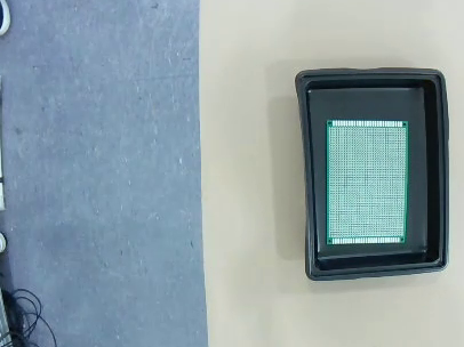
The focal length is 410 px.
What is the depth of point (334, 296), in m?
0.414
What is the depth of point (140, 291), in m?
1.371
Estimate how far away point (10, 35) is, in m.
1.191
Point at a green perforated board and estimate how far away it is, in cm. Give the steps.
Position in the image: (366, 150)
Edges: (368, 121), (368, 243)
Size in the image = 243 - 121 = 122 px
Physical size ≈ 11.9 cm
Distance from the camera = focal length · physical size / size in the image = 410 · 11.9 / 122 = 40.0 cm
